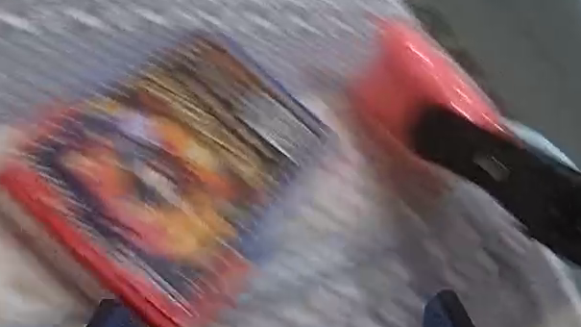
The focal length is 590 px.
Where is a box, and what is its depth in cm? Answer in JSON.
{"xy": [169, 169], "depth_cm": 14.3}
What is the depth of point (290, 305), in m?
0.165
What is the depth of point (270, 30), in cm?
23.2
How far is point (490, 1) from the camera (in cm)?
77.0
